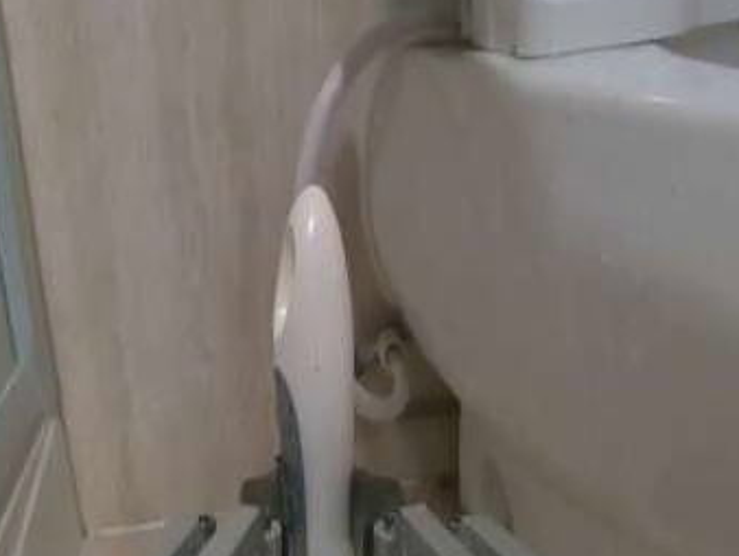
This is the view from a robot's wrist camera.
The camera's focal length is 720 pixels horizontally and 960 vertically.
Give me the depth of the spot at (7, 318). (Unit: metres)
0.544
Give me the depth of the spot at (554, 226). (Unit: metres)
0.329
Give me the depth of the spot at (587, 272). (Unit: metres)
0.317
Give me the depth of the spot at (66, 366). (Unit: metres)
0.596
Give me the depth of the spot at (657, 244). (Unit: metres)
0.281
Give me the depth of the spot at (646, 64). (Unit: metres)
0.323
